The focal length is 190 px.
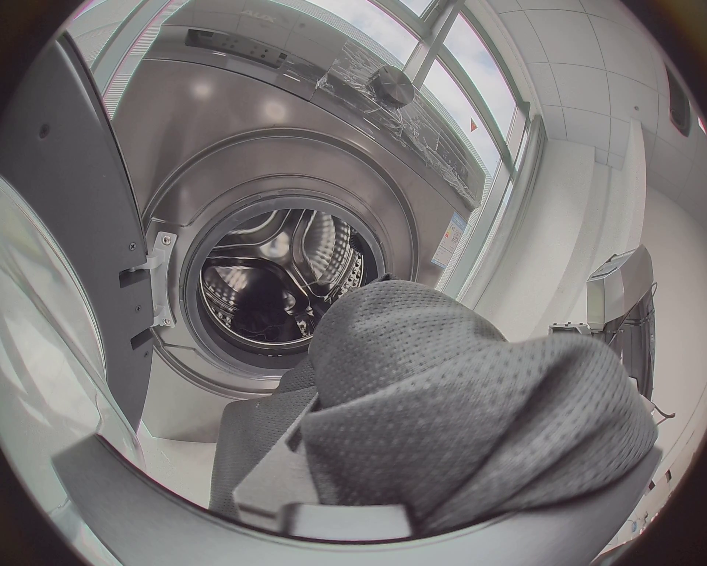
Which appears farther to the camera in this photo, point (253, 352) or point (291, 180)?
point (253, 352)

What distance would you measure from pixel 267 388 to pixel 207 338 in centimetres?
17.2

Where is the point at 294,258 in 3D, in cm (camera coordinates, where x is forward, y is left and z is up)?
(53.3, 16.9, 6.8)

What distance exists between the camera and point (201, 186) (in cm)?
15.6

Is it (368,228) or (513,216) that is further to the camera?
(513,216)

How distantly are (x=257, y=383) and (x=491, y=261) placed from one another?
233.0 centimetres

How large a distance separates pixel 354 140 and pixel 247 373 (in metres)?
0.39

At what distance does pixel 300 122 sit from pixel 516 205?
8.147ft

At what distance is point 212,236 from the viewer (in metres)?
0.18

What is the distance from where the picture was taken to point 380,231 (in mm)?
285

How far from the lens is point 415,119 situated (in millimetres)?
207

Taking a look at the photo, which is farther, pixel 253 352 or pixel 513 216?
pixel 513 216

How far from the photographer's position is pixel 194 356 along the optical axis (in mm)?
235

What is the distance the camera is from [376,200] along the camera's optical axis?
10.23 inches

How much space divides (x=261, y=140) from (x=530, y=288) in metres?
2.56

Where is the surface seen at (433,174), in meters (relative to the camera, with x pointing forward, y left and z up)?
(0.265, -0.127, 0.172)

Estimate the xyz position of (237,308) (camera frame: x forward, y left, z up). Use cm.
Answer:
(53.6, 35.7, -8.0)

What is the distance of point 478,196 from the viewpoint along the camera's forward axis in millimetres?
328

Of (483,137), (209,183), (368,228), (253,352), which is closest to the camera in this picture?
(209,183)

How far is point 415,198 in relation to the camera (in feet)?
0.90

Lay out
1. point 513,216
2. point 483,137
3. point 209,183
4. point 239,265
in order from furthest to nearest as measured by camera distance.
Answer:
1. point 513,216
2. point 483,137
3. point 239,265
4. point 209,183

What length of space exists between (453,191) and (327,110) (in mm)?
251

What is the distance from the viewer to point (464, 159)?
280mm
